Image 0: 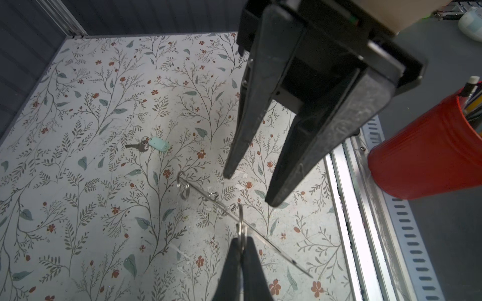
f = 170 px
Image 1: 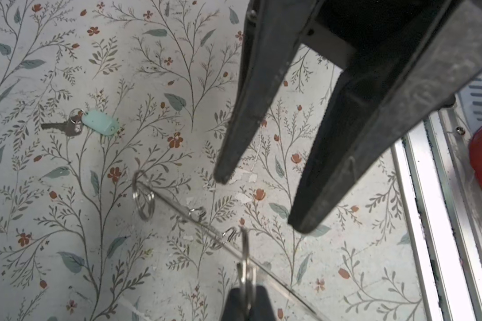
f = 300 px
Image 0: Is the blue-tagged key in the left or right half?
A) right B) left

B) left

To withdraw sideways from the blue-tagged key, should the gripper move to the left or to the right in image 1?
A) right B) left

A) right

